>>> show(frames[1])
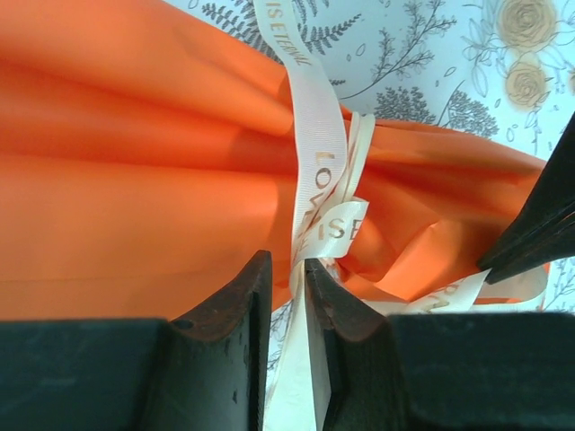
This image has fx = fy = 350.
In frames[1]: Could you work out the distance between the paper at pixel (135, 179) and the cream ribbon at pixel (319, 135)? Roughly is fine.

8 cm

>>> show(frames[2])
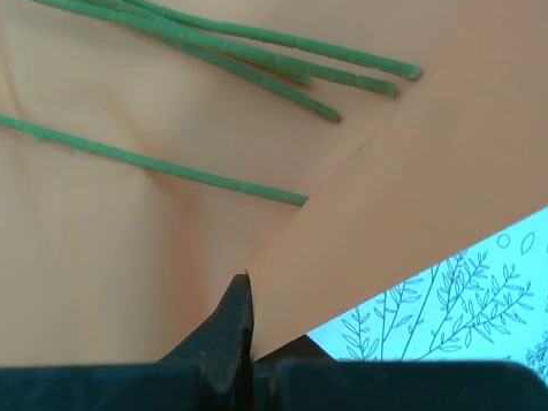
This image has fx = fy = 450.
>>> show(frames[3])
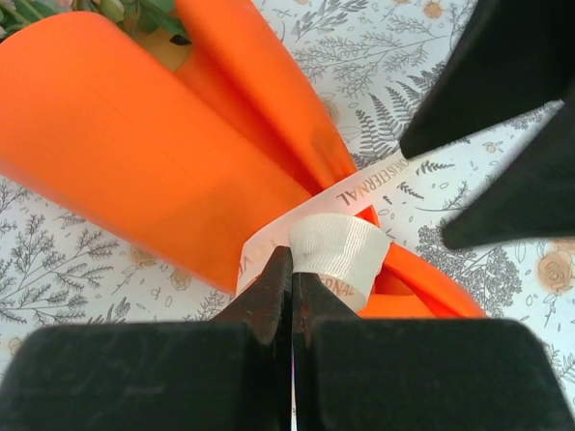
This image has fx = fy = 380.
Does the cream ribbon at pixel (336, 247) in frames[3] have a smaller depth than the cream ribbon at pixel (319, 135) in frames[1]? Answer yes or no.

yes

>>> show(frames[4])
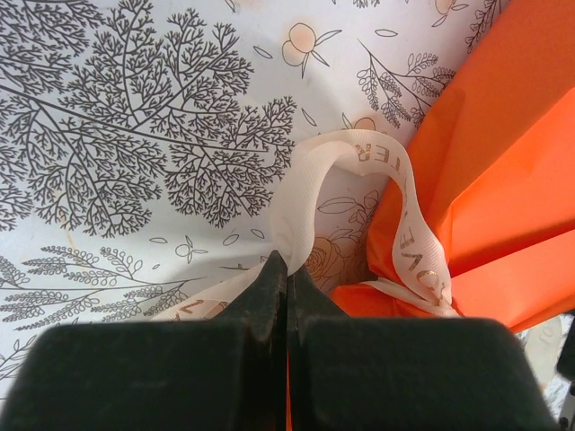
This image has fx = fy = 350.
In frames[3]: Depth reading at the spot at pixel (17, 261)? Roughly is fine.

31 cm

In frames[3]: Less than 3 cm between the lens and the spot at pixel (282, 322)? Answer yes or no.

no

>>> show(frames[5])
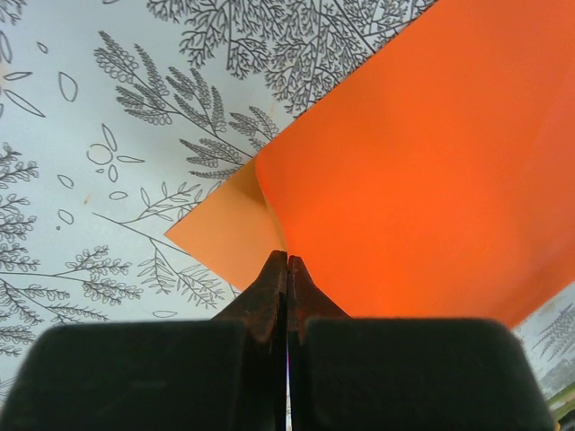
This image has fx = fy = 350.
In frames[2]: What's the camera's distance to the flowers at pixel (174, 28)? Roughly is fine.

22 cm

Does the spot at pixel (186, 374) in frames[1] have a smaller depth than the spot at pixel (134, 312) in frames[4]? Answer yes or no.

yes

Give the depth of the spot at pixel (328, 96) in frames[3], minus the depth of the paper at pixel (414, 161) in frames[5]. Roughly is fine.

16 cm

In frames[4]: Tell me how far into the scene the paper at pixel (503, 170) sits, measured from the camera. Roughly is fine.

13 cm

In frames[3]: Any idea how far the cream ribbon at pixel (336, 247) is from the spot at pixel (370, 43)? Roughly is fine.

32 cm

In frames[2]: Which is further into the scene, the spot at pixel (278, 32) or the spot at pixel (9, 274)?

the spot at pixel (278, 32)

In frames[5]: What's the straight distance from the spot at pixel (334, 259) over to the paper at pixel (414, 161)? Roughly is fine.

7 cm

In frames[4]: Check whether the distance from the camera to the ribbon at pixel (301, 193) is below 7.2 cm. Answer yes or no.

no

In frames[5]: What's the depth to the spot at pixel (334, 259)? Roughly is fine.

20 cm

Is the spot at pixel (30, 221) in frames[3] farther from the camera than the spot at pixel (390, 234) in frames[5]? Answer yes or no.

yes

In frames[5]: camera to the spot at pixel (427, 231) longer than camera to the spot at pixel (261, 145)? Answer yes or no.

yes

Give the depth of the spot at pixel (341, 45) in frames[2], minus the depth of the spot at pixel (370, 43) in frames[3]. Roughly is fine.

-14 cm

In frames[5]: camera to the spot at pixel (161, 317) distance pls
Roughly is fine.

18 cm

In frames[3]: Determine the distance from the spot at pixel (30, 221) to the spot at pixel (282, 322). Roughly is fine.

32 cm

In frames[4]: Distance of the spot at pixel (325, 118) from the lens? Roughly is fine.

15 cm

